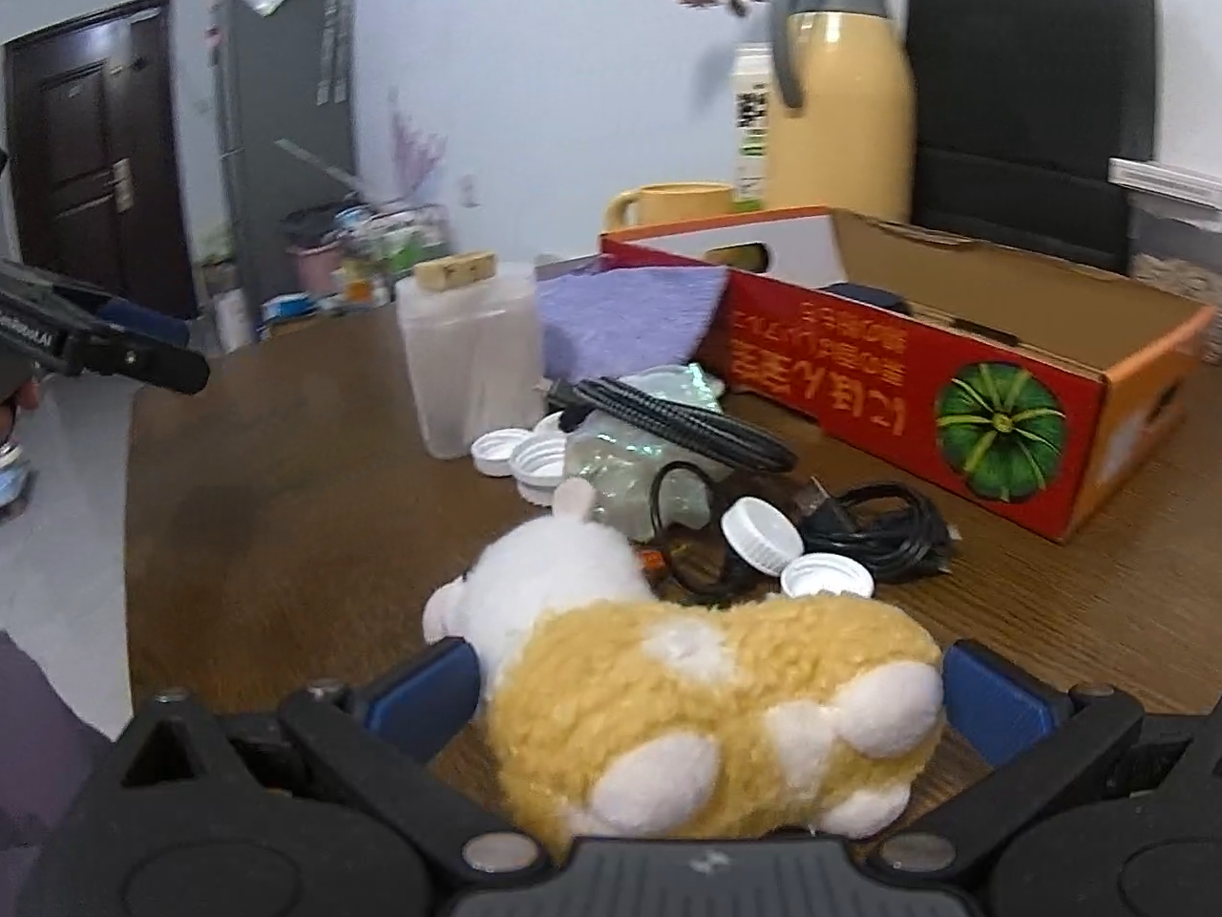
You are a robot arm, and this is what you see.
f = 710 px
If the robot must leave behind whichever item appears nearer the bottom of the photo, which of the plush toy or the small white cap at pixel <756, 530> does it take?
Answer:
the small white cap
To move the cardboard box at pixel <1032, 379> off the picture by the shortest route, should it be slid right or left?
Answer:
right
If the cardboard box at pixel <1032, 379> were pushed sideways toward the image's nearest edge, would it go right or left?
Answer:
right
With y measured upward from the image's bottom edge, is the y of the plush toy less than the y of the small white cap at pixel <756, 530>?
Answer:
yes
